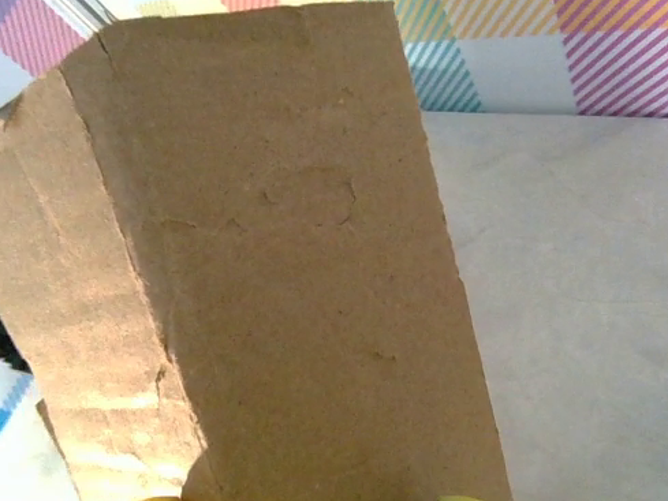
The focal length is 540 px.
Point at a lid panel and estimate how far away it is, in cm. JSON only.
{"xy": [280, 266], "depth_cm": 8.5}
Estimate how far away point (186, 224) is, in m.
0.076
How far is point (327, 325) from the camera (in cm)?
9.0
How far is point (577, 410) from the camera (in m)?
0.354
